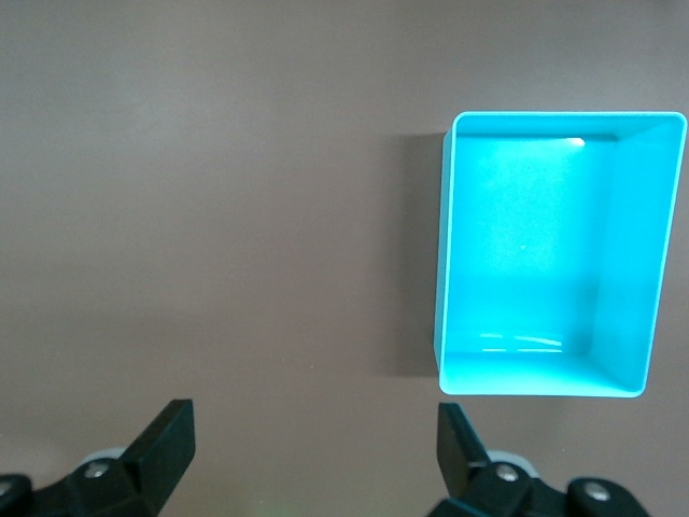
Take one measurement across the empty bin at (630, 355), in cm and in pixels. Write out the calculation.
Physical size ≈ 32.2 cm
Edge pixels: (552, 396), (565, 112)
Size in the image = √((565 - 552)² + (396 - 112)²) = 284 px
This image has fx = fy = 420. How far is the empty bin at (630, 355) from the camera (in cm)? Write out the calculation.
Distance = focal length · physical size / size in the image = 420 · 32.2 / 284 = 47.6 cm
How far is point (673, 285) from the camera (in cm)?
55.7
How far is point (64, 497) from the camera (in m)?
0.099
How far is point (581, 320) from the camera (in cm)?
57.3
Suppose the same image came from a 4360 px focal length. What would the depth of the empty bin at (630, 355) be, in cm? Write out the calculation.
Distance = focal length · physical size / size in the image = 4360 · 32.2 / 284 = 494.3 cm
